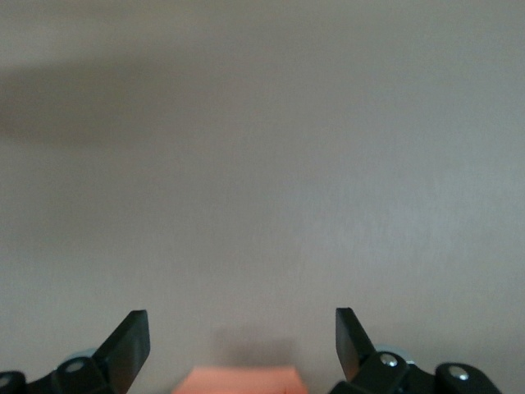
> what sideways move puts the gripper in line with the orange block at (x=276, y=379)? Say it as you would aloud.
Two centimetres to the right.
> How far past the fingertips, in the pointing direction, is the orange block at (x=276, y=379)? Say it as you would aloud.
Three centimetres.
> To center the gripper's aim on the orange block at (x=276, y=379), which vertical direction in the camera picture?
Down.
